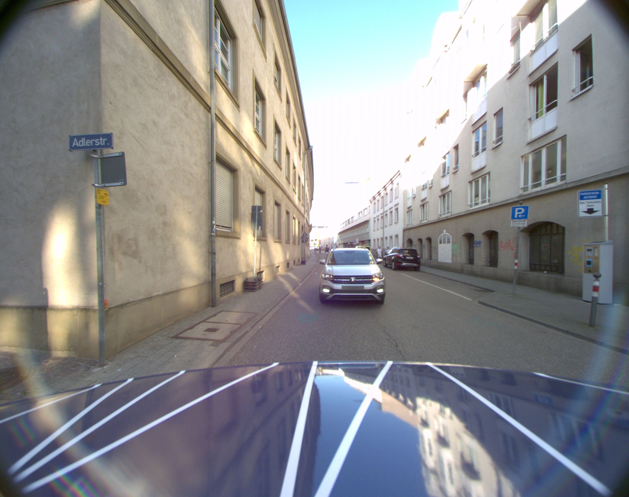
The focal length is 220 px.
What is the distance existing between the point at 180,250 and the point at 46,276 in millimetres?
1809

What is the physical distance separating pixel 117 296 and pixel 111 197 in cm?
150

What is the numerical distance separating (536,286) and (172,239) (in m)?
11.7

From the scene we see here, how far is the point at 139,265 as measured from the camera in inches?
141

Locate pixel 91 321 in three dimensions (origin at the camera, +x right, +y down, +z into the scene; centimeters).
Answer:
(-294, 92, 290)

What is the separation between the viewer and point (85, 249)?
2.94m

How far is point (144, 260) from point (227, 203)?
3.62 metres

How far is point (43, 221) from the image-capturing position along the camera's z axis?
300 cm

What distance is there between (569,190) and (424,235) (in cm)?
1125

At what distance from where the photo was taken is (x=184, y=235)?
4.65 m

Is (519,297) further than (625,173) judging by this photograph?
Yes

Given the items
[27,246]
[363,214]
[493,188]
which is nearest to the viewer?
[27,246]

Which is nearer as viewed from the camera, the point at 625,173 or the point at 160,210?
the point at 160,210

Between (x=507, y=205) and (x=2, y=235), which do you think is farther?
(x=507, y=205)

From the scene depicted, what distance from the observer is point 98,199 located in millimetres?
2850

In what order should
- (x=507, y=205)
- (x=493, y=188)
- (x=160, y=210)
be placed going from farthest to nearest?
(x=493, y=188)
(x=507, y=205)
(x=160, y=210)

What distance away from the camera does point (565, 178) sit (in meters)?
7.16

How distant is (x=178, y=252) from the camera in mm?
4478

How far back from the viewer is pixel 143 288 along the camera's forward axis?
366 centimetres

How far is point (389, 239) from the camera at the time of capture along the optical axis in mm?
28691

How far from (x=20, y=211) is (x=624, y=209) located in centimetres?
1236

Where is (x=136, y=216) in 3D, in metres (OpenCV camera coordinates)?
(-2.88, -0.55, 3.55)

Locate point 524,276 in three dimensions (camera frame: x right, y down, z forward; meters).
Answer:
(8.21, 1.01, 8.68)
